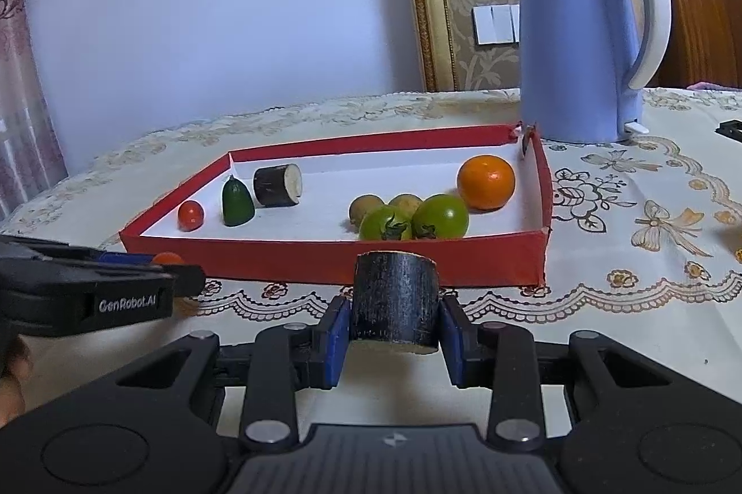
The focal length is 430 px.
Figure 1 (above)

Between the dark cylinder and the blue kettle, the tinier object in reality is the dark cylinder.
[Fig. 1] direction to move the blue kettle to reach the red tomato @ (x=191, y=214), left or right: left
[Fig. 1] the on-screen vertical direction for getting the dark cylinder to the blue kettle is up
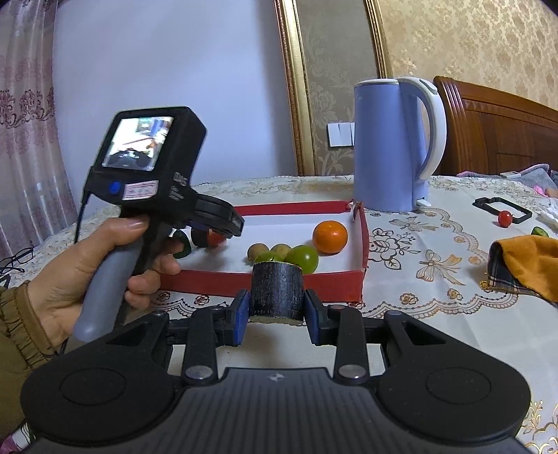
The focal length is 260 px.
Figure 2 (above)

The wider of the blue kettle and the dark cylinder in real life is the blue kettle.
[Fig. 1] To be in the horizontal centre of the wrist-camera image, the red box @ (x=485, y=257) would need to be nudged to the left.
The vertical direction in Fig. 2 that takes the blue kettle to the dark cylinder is down.
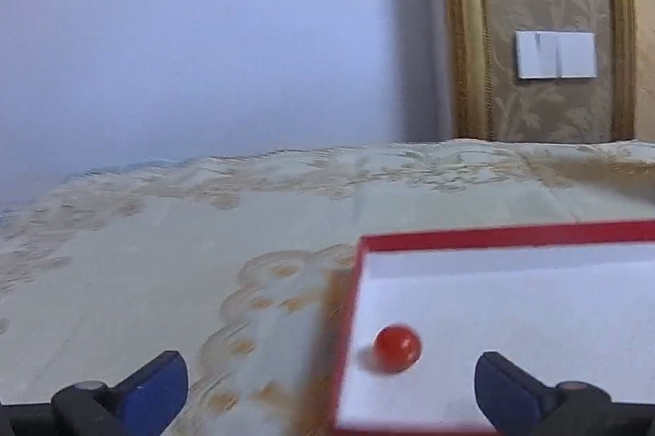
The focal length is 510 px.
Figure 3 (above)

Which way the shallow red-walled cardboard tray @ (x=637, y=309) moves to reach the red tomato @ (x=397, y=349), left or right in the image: left.
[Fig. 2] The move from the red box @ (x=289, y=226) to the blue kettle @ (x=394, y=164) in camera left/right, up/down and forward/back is 0.176 m right, 0.103 m up and 0.013 m back.
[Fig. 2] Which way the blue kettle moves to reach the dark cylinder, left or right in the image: left.
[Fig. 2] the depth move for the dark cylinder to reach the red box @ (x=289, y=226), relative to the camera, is farther
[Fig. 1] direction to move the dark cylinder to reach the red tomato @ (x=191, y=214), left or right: left
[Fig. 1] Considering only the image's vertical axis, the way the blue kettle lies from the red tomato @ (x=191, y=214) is up.
